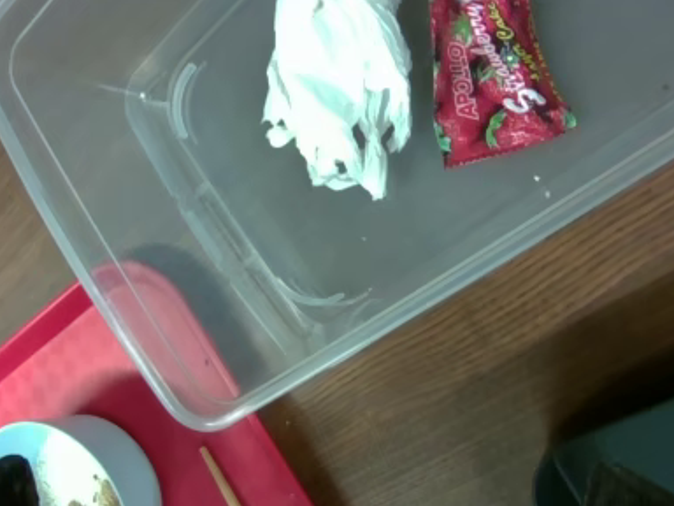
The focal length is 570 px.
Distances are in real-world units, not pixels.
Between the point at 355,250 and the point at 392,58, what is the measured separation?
3.53 inches

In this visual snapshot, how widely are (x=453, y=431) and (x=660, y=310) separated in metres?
0.11

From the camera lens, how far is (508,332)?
0.27 meters

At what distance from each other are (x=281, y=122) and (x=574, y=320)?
0.16 metres

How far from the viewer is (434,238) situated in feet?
0.88

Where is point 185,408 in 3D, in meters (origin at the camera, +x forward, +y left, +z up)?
(0.200, 0.055, -0.056)

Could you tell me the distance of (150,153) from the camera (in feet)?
0.98

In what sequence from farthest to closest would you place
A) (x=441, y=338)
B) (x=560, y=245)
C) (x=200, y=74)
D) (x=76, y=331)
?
(x=76, y=331)
(x=200, y=74)
(x=441, y=338)
(x=560, y=245)

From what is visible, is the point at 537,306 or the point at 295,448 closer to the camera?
the point at 537,306

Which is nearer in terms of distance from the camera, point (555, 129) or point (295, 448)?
point (555, 129)

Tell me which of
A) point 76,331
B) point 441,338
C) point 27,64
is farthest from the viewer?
point 76,331

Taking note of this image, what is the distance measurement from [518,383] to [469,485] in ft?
0.19

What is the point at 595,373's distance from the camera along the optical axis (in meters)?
0.26

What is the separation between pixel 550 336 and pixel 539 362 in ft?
0.04

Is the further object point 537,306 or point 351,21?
point 537,306

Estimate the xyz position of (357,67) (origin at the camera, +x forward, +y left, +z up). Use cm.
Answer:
(24.6, -0.8, 7.8)

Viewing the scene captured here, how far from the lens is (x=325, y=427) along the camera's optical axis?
0.30 metres

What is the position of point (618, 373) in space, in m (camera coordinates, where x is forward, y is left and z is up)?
(0.254, -0.124, -0.053)

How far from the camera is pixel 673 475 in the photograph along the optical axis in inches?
9.80

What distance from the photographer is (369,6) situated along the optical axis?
237 mm

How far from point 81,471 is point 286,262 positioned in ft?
0.60

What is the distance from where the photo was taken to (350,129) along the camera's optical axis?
0.836ft

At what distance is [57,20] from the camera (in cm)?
22.7
